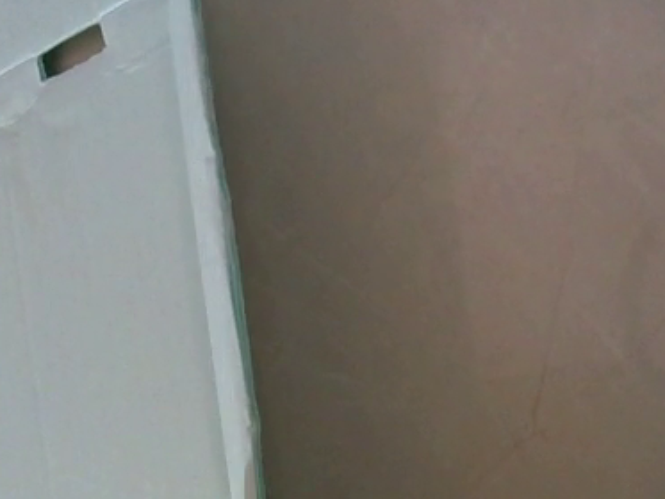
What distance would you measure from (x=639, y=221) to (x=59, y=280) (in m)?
0.109

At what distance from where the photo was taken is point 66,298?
0.142 meters

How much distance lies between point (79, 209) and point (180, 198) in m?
0.027

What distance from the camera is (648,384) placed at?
3.52 inches

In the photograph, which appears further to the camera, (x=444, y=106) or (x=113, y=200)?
(x=113, y=200)

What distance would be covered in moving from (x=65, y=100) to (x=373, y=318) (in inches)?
3.16

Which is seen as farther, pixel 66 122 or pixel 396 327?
pixel 66 122

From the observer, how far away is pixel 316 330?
113mm

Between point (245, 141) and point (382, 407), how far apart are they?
4.9 cm

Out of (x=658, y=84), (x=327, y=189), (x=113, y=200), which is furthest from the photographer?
(x=113, y=200)

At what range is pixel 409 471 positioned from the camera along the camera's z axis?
0.106 meters

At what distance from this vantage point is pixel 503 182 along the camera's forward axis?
0.098 m

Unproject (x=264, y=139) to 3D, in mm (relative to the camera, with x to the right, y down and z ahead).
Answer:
(-11, -18, 117)

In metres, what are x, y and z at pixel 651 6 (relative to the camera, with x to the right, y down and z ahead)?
(0.037, -0.028, 0.089)

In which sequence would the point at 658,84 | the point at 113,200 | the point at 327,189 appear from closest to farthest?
the point at 658,84, the point at 327,189, the point at 113,200

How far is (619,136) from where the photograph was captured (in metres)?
0.091

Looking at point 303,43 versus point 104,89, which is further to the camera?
point 104,89

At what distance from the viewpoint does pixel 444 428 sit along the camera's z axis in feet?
0.337

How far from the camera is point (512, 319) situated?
0.098 metres

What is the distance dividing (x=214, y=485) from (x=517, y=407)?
59mm

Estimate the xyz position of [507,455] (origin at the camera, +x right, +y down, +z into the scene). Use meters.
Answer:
(0.024, 0.029, 0.098)

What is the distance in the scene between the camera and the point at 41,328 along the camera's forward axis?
146mm

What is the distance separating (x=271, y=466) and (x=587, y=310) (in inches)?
2.28
